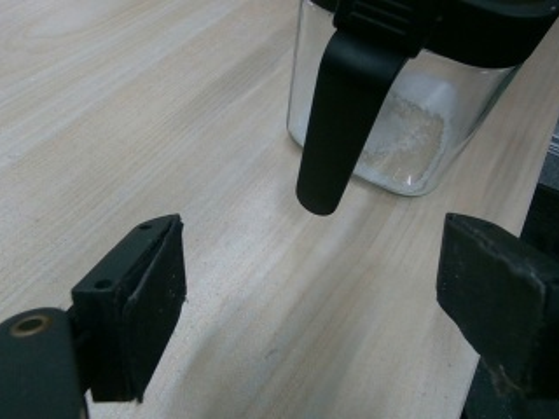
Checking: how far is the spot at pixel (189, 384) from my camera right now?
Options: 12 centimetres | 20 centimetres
12 centimetres
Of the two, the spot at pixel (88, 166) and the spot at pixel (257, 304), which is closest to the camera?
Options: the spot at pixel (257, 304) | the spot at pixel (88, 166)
the spot at pixel (257, 304)
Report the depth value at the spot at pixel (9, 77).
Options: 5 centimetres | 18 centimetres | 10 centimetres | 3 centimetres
18 centimetres
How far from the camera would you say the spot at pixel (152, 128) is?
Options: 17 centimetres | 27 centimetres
17 centimetres
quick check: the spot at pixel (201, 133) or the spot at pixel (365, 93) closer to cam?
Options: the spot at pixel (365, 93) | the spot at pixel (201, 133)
the spot at pixel (365, 93)
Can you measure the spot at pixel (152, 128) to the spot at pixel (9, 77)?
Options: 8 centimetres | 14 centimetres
8 centimetres
